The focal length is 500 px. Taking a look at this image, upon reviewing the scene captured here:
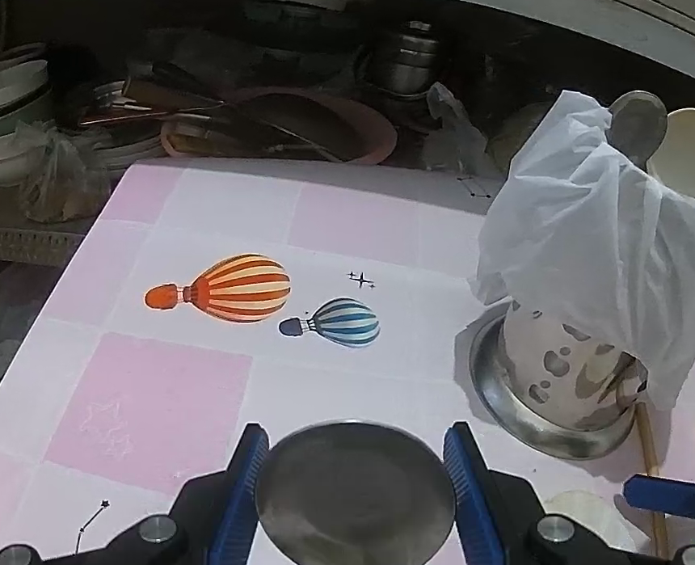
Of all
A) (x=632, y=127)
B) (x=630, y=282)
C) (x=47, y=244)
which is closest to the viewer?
(x=630, y=282)

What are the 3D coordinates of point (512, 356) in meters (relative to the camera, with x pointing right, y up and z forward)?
(0.094, -0.041, 0.269)

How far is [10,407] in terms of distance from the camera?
0.754 feet

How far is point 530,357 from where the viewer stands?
0.252m

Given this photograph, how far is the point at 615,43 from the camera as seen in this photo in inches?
13.00

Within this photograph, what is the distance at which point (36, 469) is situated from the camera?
0.675ft

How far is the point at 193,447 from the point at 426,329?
0.164 meters

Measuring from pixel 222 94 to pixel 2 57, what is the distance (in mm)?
585

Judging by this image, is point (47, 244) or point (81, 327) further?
point (47, 244)

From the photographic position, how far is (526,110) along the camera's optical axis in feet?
1.897

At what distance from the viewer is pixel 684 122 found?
0.206 meters

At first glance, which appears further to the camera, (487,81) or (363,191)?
(487,81)

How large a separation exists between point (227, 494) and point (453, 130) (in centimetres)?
59.2

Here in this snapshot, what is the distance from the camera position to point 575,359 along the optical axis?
22.8 cm

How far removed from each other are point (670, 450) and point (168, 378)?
318 mm

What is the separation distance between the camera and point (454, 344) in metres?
0.313

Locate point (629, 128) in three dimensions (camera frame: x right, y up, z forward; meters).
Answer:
(0.143, 0.081, 0.216)

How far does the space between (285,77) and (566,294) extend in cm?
62.4

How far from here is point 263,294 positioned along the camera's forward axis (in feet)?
1.062

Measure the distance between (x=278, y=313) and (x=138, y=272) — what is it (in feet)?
0.343

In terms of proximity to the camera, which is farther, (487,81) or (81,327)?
(487,81)

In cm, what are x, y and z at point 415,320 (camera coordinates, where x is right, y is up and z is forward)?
(4.5, -2.5, 32.5)

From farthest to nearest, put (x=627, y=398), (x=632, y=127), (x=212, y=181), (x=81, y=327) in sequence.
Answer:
(x=212, y=181) > (x=81, y=327) > (x=627, y=398) > (x=632, y=127)
